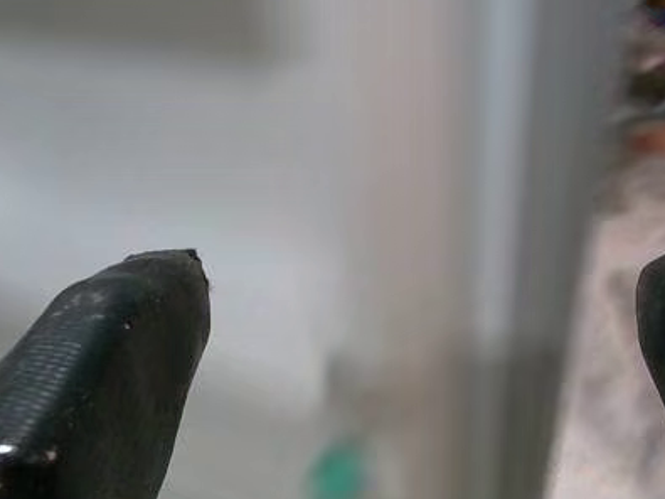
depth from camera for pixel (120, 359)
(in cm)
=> 7.2
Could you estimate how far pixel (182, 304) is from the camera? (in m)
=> 0.092
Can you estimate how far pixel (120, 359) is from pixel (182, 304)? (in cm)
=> 2.0
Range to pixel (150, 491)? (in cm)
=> 8.3
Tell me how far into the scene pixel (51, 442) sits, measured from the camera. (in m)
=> 0.061
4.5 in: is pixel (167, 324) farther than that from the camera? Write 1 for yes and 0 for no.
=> 0
